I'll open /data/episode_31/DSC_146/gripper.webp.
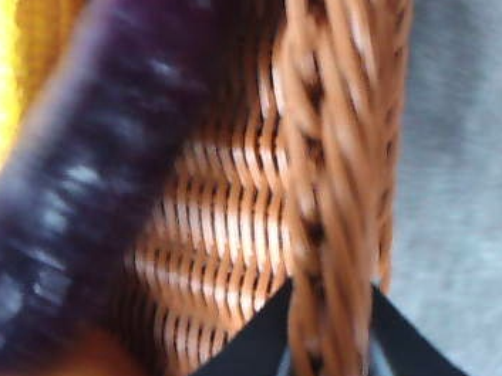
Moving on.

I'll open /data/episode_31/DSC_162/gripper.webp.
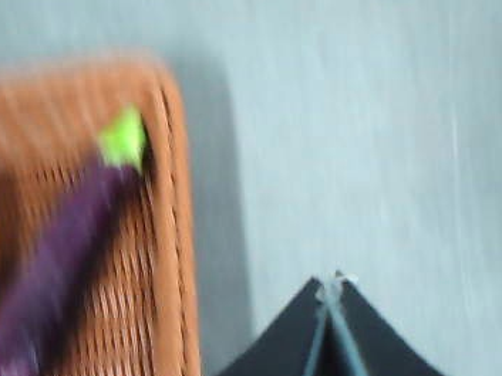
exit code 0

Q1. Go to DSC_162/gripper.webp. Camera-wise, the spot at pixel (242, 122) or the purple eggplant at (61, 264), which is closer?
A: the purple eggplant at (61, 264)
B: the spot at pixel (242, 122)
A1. A

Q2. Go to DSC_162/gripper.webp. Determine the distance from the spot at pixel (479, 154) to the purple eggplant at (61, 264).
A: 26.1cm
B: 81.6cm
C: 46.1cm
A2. A

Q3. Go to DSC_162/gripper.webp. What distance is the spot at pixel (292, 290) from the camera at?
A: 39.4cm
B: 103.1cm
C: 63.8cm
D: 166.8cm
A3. A

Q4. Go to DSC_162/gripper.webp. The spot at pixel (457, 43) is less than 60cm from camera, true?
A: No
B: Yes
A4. B

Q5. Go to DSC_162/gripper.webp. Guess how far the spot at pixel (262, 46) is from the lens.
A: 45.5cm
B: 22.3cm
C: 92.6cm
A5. A

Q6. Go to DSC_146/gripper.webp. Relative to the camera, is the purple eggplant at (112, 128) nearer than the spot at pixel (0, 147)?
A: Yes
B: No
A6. A

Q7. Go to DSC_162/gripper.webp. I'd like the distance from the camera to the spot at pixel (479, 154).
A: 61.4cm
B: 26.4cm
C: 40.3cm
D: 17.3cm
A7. C

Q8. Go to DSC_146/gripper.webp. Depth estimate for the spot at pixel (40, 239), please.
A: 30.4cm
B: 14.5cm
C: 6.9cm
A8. B

